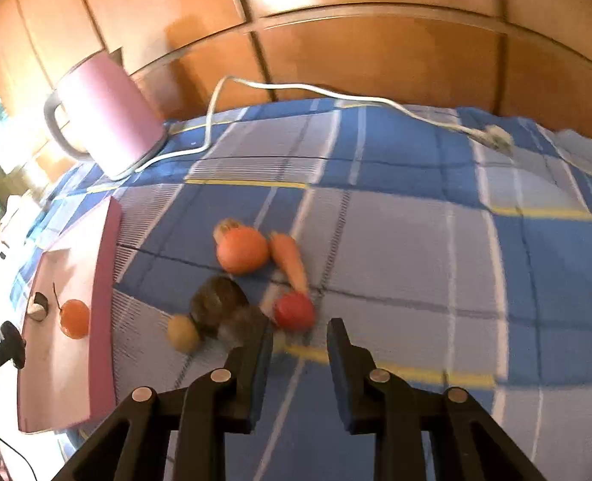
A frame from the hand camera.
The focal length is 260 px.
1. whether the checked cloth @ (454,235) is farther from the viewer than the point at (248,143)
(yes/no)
No
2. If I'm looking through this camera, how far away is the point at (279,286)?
19.5 centimetres
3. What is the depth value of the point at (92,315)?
17.3 centimetres
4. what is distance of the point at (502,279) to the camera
15.2 centimetres
